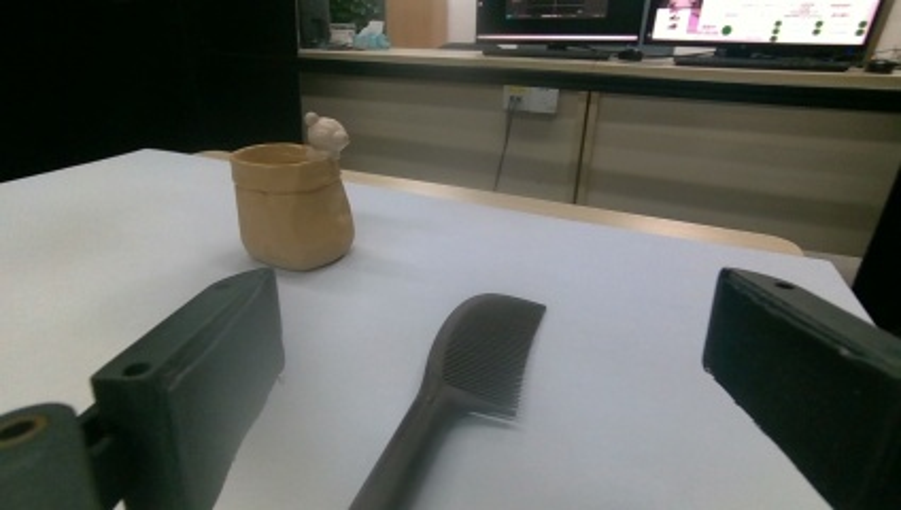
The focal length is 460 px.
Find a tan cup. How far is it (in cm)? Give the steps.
Position in the image: (296, 219)
Edges: (239, 213), (345, 198)
Span in pixels = √((345 - 239)² + (213 - 198)²) = 107 px
Physical span ≈ 7.4 cm
Distance from the camera = focal length · physical span / span in pixels = 460 · 7.4 / 107 = 31.8 cm
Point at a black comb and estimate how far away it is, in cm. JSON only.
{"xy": [483, 343], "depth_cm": 25.6}
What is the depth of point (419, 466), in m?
0.18
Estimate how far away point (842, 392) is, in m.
0.07
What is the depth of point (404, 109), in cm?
166.9
